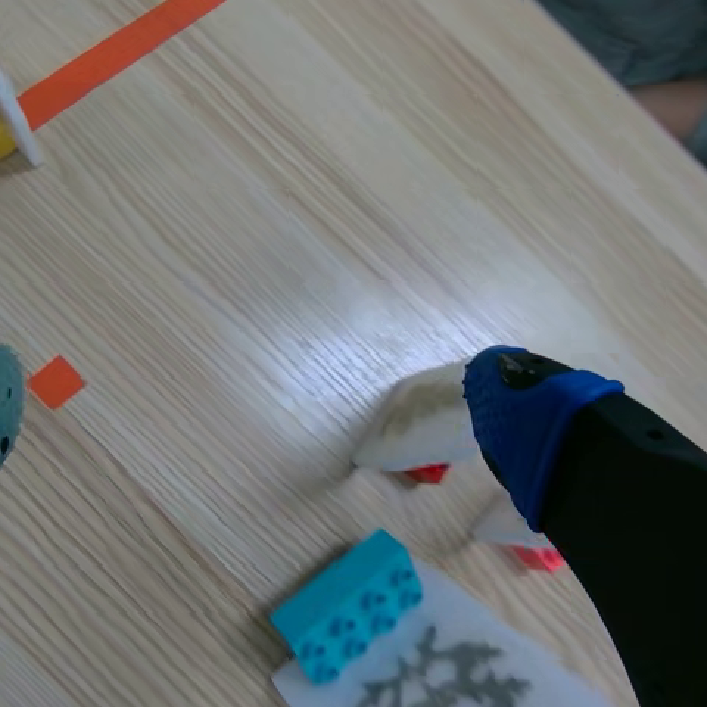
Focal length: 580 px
Q1. open gripper how much for the teal brick in centimeters? Format: JSON
A1. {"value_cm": 3.7}

Q2. distance from the white card at [417, 426] to the grey-leaf card at [445, 678] in centimeters? Format: JSON
A2. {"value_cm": 10.2}

Q3. What size is the teal brick along its longest edge in centimeters? Format: JSON
A3. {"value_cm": 6.4}

